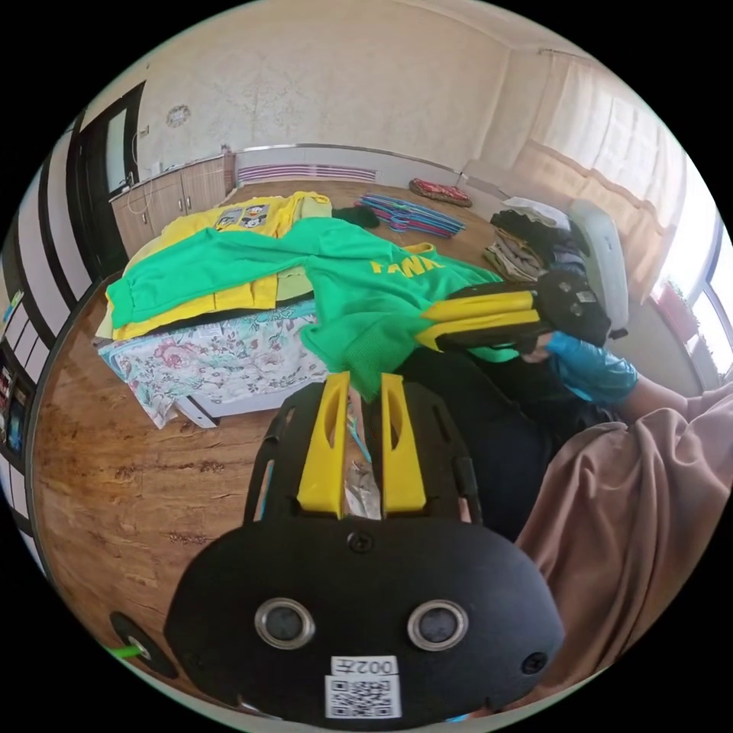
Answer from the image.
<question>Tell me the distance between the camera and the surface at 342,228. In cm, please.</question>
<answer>38.9cm</answer>
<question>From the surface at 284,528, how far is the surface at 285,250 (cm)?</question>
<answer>37.2cm</answer>
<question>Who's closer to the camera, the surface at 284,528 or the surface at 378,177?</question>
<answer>the surface at 284,528</answer>
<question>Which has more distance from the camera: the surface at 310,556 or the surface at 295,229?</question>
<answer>the surface at 295,229</answer>
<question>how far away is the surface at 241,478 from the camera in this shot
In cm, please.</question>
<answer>59.5cm</answer>
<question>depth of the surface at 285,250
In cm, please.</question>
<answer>30.5cm</answer>
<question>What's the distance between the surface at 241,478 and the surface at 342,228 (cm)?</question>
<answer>78.0cm</answer>
